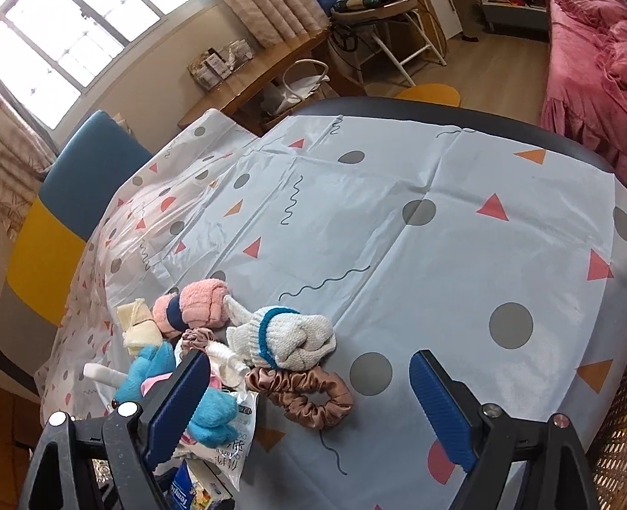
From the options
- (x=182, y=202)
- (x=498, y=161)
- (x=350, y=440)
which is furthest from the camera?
(x=182, y=202)

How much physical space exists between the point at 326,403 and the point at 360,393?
0.080 ft

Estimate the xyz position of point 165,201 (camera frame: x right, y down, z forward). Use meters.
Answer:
(-0.287, -0.109, 0.480)

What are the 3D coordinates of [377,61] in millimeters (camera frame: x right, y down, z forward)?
(388, -1166, 1338)

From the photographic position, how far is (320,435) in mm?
167

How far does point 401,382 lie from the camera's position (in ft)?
0.53

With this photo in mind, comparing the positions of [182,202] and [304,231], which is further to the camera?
[182,202]

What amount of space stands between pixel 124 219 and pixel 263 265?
1.495 ft

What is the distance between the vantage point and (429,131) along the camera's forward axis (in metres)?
0.27

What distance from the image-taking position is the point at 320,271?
0.811ft

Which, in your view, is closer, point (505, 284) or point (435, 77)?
point (505, 284)

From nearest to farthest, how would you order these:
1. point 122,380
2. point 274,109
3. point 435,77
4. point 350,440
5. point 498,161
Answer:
point 350,440, point 498,161, point 122,380, point 274,109, point 435,77

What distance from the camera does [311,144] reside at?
0.36 m

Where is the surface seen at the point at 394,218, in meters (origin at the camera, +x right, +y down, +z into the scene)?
(0.071, -0.032, 0.235)

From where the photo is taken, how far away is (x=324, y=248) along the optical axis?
25.9cm

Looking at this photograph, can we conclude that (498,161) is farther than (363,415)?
Yes

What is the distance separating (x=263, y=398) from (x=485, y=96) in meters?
1.39

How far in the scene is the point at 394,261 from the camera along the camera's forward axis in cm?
21.4

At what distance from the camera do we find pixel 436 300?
0.18 meters

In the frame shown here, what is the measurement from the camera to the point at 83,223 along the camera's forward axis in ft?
2.30

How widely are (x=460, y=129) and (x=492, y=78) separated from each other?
1.30m

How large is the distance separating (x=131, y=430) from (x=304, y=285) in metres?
0.20

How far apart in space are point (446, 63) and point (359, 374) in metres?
1.76
